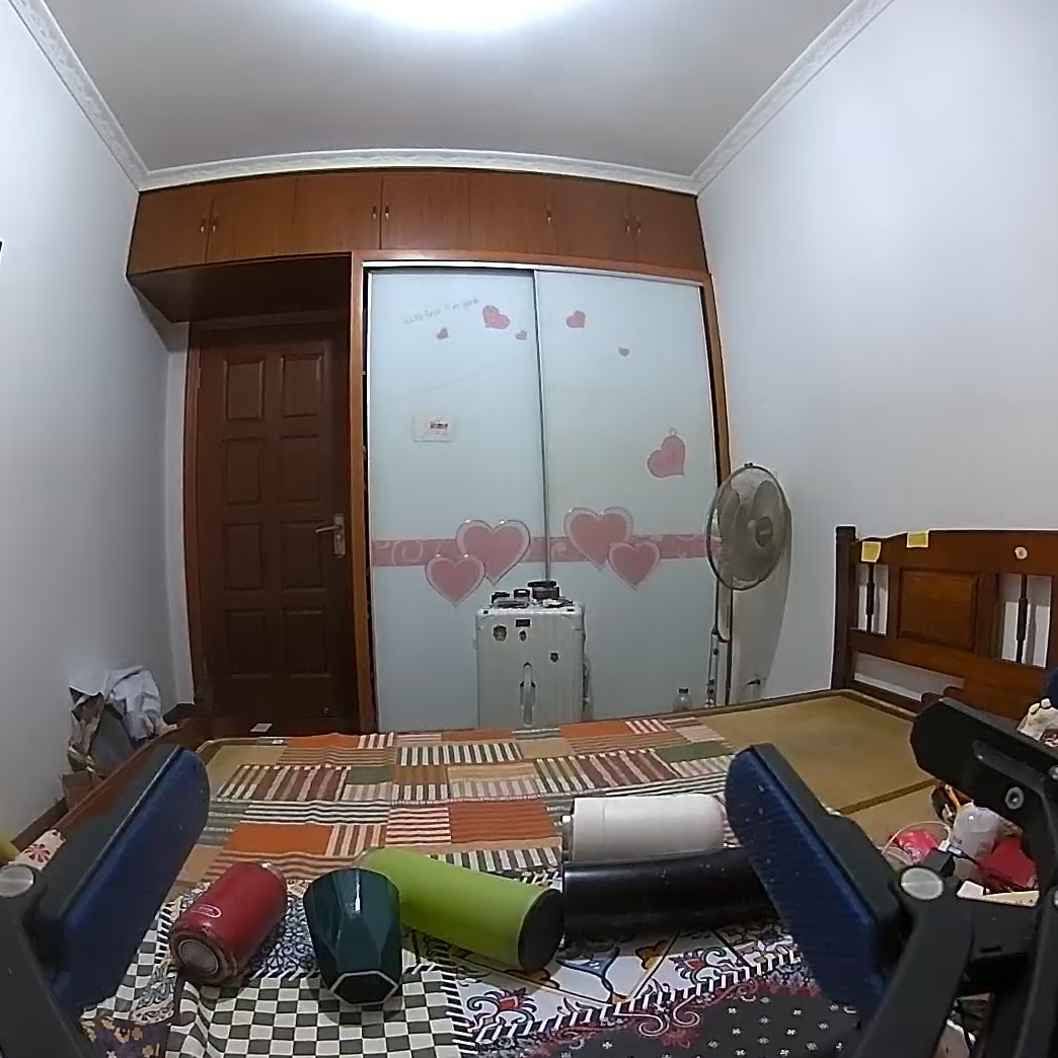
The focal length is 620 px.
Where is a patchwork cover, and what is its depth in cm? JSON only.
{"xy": [497, 780], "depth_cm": 125.1}
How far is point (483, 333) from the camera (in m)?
2.406
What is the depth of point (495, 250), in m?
2.357
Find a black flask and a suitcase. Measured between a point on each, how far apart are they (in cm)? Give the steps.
Black flask: at (659, 896), depth ≈ 40.2 cm
Suitcase: at (530, 663), depth ≈ 206.3 cm
Gap across the image ≈ 9.4 cm
Depth gap = 206.3 - 40.2 = 166.1 cm
Straight-line distance = √(gap across the image² + depth gap²) = √(9.4² + 166.1²) = 166.4 cm
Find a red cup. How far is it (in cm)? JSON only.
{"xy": [225, 920], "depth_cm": 37.0}
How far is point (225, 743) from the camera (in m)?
1.488
